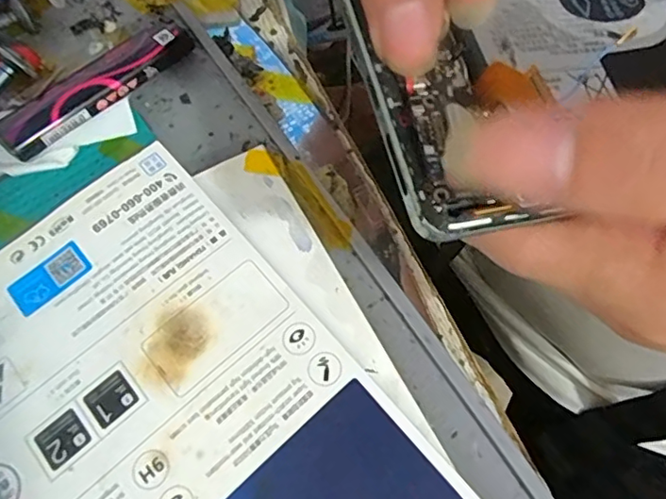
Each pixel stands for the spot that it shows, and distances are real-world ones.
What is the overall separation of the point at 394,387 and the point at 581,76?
0.105m

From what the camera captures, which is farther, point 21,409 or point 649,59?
point 21,409

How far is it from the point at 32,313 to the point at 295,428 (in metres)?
0.093

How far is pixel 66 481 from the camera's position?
171 mm

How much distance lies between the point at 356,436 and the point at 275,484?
0.026 m

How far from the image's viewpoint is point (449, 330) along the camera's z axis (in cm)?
19.4

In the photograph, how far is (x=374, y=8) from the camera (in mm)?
115

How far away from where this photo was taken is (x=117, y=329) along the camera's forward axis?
0.609 feet

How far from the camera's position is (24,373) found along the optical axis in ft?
0.600

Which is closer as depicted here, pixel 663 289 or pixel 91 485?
pixel 663 289

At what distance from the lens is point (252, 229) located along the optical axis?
20.0 cm

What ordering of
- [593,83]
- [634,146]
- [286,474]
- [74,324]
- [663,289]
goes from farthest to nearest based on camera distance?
[74,324], [286,474], [593,83], [663,289], [634,146]

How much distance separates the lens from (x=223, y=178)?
209mm

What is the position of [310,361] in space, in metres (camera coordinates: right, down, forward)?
(-0.006, 0.034, 0.178)

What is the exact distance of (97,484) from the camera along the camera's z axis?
0.559 ft

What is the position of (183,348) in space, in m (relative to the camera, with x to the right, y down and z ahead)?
(-0.046, 0.030, 0.182)

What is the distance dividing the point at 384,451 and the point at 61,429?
0.314 feet

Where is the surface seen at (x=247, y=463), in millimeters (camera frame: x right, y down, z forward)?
(-24, 61, 169)

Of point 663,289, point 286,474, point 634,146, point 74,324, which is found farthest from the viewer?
point 74,324

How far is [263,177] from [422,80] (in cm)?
9.7

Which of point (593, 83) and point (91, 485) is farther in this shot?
point (91, 485)

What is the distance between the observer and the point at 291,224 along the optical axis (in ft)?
0.655
